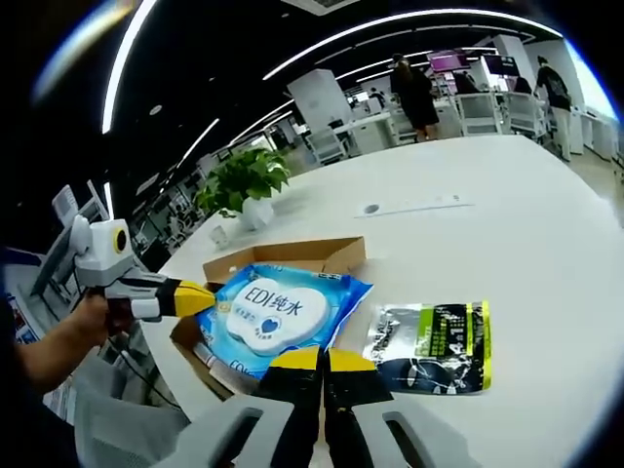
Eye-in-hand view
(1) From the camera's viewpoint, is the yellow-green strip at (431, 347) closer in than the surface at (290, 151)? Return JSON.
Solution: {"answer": true}
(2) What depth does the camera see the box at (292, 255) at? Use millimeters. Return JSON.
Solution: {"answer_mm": 440}
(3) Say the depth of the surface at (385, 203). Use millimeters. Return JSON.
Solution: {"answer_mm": 500}
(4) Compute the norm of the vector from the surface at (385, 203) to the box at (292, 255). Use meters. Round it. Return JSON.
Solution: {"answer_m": 0.27}
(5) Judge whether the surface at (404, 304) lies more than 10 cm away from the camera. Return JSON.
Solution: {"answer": true}
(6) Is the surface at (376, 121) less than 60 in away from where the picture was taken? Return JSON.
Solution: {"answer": false}
